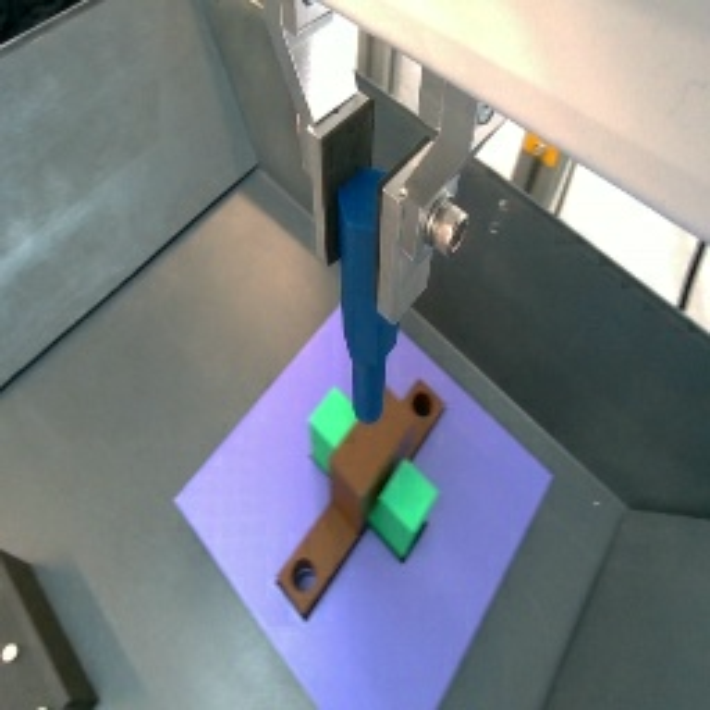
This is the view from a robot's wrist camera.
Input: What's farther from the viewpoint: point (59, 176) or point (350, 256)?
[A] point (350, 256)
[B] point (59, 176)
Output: [B] point (59, 176)
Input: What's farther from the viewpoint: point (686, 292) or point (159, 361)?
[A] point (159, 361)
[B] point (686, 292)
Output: [A] point (159, 361)
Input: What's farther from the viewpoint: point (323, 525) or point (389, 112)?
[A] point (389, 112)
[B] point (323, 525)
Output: [A] point (389, 112)
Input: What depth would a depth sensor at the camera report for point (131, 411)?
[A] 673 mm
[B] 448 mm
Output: [B] 448 mm
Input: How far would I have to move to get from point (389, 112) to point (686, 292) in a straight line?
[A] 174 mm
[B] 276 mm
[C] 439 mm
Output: [B] 276 mm
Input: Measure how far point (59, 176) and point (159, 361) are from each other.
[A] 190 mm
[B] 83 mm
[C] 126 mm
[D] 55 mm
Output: [A] 190 mm
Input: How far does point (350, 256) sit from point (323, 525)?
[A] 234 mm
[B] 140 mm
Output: [A] 234 mm
